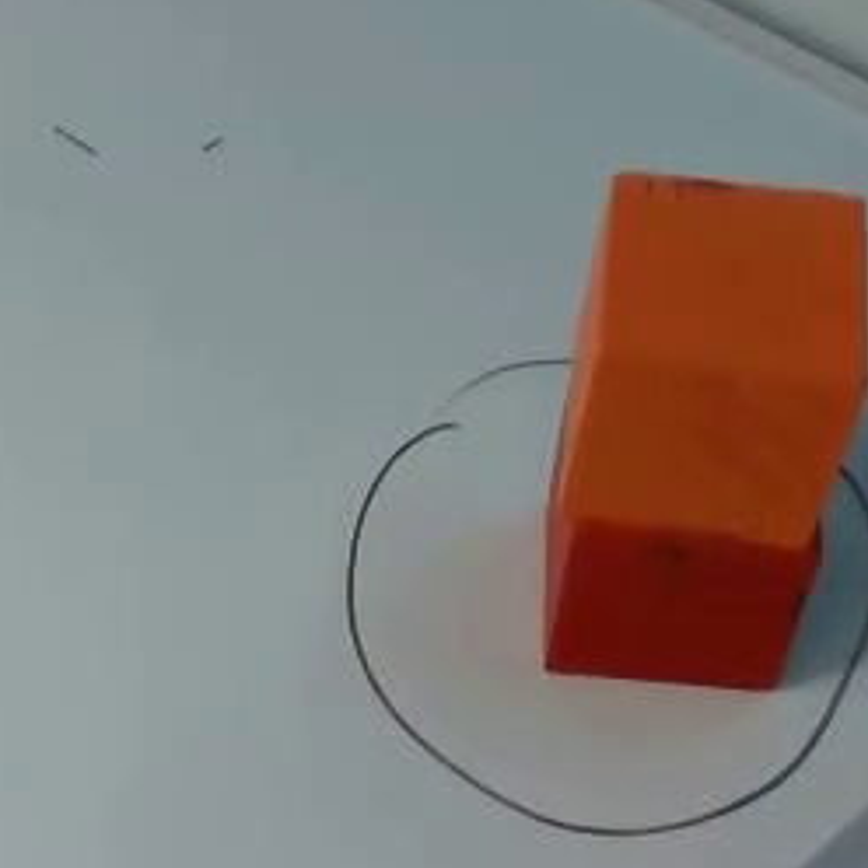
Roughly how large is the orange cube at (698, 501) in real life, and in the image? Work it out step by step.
True size ≈ 11.3 cm
Opposite edges: (666, 685), (754, 182)
Size in pixels = √((754 − 666)² + (685 − 182)²) = 511 px
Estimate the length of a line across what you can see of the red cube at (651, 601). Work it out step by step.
True size ≈ 5.1 cm
Opposite edges: (549, 594), (797, 612)
Size in pixels = √((797 − 549)² + (612 − 594)²) = 249 px
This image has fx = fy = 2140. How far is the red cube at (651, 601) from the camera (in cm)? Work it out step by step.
Distance = focal length × true size ÷ size in pixels = 2140 × 5.1 ÷ 249 = 43.8 cm
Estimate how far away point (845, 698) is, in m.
0.472
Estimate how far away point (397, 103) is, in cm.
61.2
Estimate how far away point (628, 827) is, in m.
0.452
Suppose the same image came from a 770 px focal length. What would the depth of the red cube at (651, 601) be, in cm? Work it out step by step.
Distance = focal length × true size ÷ size in pixels = 770 × 5.1 ÷ 249 = 15.8 cm
